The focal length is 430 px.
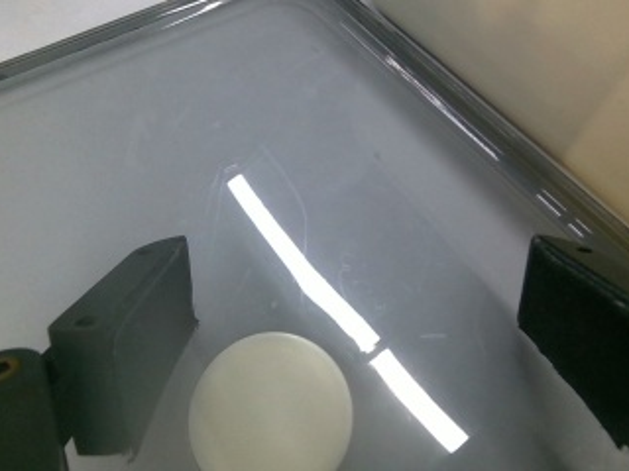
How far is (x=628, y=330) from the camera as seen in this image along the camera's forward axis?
0.207ft

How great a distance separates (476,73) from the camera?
0.136 m

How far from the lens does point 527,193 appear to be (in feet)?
0.410

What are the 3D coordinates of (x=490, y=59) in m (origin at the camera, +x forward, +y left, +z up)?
(0.128, -0.053, 0.053)

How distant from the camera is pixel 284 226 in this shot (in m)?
0.121

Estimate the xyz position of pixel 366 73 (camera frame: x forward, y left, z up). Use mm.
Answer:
(150, -18, 57)

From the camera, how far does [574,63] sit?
10.6 centimetres

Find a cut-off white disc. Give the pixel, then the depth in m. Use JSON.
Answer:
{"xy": [270, 403], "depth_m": 0.094}

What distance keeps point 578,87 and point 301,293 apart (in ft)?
0.291

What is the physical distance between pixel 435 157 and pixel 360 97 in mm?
34

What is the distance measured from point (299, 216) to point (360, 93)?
53mm

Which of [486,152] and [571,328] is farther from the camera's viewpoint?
[486,152]

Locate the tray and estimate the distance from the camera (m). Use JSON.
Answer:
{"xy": [99, 148], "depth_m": 0.136}

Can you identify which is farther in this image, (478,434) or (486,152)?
(486,152)

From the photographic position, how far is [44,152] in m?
0.135

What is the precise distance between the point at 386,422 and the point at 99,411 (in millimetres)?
62

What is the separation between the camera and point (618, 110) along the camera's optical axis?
0.103 meters

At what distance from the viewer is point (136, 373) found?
0.063 meters

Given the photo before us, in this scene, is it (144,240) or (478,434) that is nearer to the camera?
(478,434)
